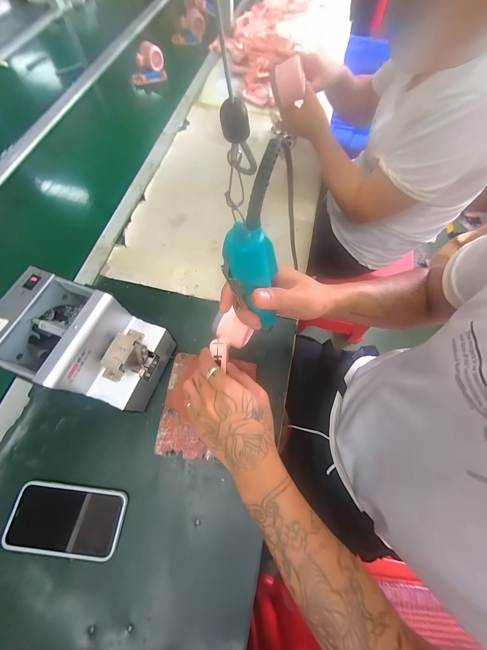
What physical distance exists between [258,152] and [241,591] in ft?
2.776

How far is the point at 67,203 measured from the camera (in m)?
1.566

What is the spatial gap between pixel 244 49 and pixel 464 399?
1131 millimetres

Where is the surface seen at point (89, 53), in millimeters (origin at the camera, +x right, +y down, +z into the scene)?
(-762, -1345, 1166)

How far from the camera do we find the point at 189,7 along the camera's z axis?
85.9 cm

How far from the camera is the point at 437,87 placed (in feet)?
1.245

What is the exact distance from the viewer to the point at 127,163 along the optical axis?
149.9cm

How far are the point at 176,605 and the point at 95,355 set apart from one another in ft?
1.074

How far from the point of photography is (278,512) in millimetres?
245

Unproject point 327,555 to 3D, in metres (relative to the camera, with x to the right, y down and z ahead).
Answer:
(0.083, 0.229, 0.235)

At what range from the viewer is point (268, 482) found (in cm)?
25.7

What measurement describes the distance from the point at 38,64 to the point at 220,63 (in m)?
0.859

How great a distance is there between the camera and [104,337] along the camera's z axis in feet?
1.068

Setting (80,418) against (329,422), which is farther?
(329,422)

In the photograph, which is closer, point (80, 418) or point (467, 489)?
point (467, 489)

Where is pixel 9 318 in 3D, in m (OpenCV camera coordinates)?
(-0.275, -0.007, 0.277)

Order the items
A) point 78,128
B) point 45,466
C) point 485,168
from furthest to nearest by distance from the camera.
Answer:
point 78,128 > point 485,168 > point 45,466

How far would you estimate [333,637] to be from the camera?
0.213 meters

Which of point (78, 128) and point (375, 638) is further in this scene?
point (78, 128)

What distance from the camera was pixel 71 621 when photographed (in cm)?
28.3

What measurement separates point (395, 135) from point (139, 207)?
536 mm

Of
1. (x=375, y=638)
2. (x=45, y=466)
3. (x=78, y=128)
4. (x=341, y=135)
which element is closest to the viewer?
(x=375, y=638)

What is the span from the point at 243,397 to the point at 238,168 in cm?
22.3
